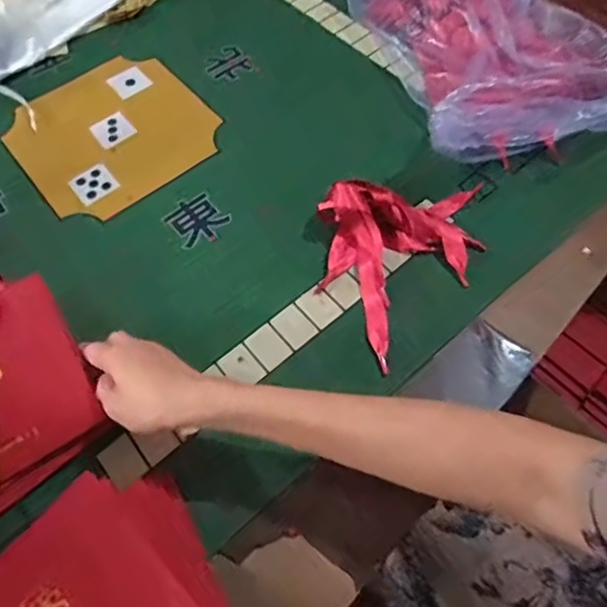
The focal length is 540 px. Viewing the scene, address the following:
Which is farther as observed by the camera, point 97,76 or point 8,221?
point 97,76

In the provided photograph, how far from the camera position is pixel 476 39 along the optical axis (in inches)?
24.71

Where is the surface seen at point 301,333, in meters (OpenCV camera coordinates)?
(-0.002, 0.027, 0.510)

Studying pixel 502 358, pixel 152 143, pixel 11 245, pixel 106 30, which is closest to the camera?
pixel 502 358

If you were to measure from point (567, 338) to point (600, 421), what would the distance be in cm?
11.1

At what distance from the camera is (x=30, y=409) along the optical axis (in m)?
0.444

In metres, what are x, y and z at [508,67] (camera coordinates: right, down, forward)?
(0.221, -0.255, 0.568)

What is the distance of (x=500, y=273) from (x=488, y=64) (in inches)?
10.71

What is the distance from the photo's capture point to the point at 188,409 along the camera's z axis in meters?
0.380

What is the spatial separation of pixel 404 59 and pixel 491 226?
0.771 ft

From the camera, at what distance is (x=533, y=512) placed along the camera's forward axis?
13.96 inches

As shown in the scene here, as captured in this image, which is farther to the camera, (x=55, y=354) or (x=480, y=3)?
(x=480, y=3)

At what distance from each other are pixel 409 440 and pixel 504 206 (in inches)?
15.97

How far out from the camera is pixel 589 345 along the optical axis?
2.468 feet

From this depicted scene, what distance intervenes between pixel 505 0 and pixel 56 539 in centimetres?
72.6

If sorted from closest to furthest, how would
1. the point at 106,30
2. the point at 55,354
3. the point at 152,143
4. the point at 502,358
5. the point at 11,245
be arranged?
the point at 55,354, the point at 502,358, the point at 11,245, the point at 152,143, the point at 106,30

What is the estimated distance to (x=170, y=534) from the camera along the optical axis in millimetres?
401

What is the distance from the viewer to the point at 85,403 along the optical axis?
0.448 m

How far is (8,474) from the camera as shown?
1.412ft

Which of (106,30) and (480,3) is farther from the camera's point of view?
(106,30)

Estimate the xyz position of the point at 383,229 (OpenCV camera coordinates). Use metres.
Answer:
(0.079, -0.074, 0.536)

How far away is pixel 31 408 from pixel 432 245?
0.384 meters

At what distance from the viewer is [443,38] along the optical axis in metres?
0.652
